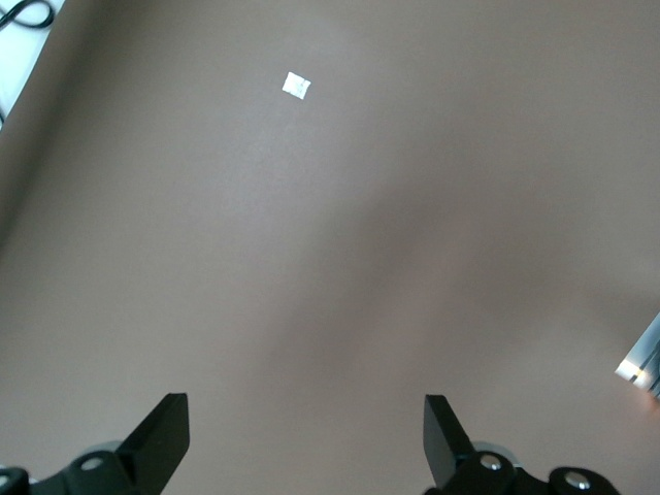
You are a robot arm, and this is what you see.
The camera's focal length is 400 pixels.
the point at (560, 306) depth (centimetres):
59.3
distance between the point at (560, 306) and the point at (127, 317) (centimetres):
62.6
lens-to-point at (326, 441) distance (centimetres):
60.6
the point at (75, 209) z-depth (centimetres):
51.9
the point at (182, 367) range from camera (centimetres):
56.8
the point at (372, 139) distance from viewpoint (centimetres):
53.0
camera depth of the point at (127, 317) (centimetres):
54.9
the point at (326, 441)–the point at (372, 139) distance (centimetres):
44.9
